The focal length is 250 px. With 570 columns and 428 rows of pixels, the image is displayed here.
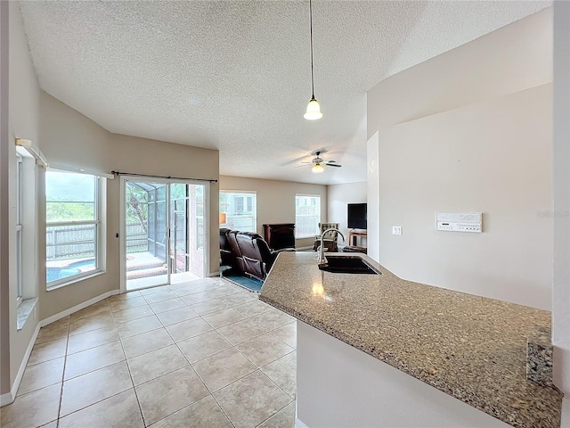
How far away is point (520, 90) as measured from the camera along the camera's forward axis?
7.11ft

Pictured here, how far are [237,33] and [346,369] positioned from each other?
270 centimetres

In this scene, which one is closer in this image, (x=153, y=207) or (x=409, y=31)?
(x=409, y=31)

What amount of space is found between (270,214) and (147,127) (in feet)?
16.2

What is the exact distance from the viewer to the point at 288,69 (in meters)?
2.79

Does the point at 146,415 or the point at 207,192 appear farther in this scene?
the point at 207,192

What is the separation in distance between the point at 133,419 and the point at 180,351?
0.81 meters

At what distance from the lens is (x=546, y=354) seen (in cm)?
67

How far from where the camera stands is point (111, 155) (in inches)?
161

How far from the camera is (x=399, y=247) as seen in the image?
2.95 metres

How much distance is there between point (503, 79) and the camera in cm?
228

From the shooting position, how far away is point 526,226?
211 cm

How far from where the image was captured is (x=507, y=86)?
2258 mm

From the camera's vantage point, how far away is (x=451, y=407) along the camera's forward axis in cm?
97

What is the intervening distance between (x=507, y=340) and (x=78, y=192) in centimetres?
485

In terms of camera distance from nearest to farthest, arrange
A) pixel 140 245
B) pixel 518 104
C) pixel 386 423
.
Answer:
1. pixel 386 423
2. pixel 518 104
3. pixel 140 245

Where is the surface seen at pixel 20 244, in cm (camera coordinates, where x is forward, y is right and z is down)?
(250, -267, 31)

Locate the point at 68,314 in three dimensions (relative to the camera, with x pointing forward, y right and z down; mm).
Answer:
(3379, -2944, 1360)

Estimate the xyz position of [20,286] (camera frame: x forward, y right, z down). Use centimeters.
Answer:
(258, -275, 75)

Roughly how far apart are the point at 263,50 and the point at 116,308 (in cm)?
391

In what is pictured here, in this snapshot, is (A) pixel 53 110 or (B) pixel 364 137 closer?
(A) pixel 53 110

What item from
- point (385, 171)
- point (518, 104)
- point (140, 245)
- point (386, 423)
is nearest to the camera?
point (386, 423)

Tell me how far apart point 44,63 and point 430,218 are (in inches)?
170
